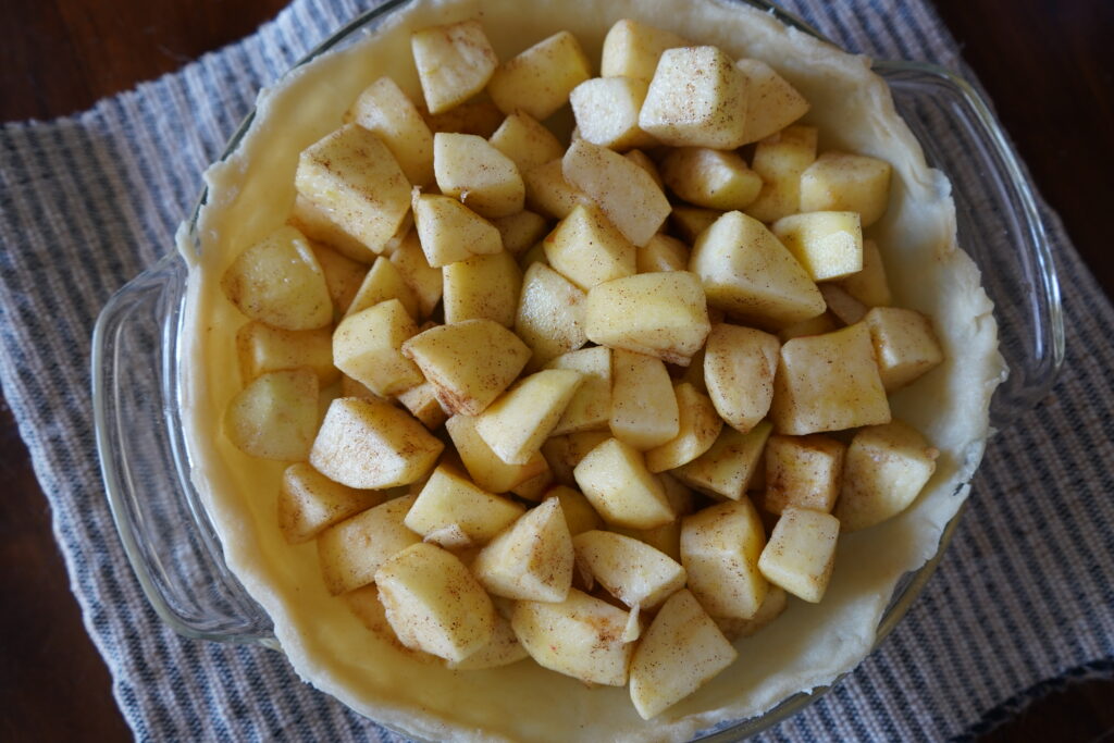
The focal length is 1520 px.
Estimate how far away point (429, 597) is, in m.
0.409
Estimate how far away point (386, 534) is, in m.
0.432
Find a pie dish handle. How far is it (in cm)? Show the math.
Pixel: (159, 466)
Edge pixels: (123, 288), (199, 636)
Span in the image = √((199 - 123)² + (636 - 288)²) = 356 px
Physical span ≈ 10.8 cm
Depth = focal length × physical span / span in the image = 1520 × 10.8 / 356 = 46.1 cm
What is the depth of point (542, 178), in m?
0.440
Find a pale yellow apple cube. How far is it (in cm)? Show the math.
Pixel: (753, 274)
Edge pixels: (701, 233), (814, 317)
Span in the image = √((814 - 701)² + (317 - 233)²) = 141 px
Physical span ≈ 3.9 cm
Depth = focal length × physical span / span in the image = 1520 × 3.9 / 141 = 42.0 cm
